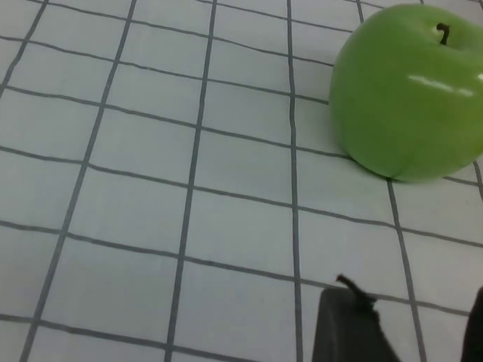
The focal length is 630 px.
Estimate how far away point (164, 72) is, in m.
0.327
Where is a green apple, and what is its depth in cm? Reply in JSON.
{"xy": [424, 76], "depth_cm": 25.9}
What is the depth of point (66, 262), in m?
0.237
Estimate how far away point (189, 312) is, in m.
0.233
